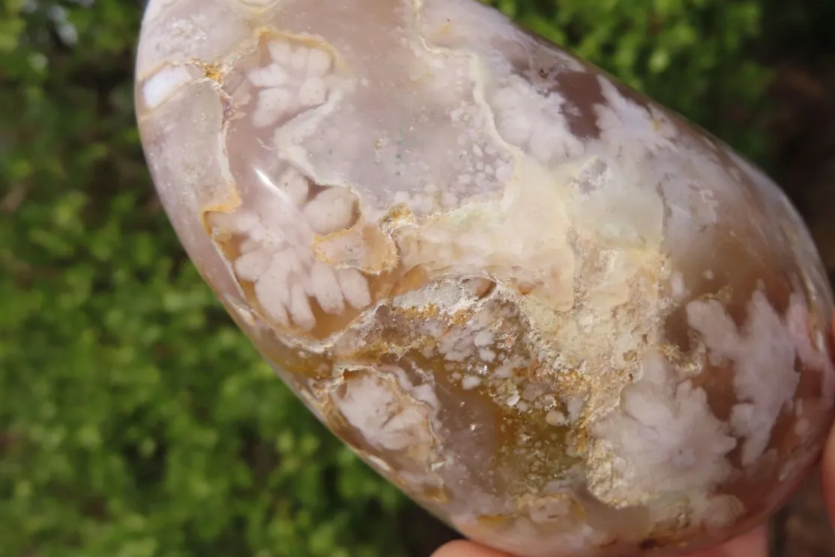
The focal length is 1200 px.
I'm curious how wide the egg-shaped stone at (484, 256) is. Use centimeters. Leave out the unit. 5.3
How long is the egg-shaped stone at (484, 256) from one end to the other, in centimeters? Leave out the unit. 9.4
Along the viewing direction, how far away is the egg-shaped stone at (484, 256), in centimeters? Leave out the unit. 13.7
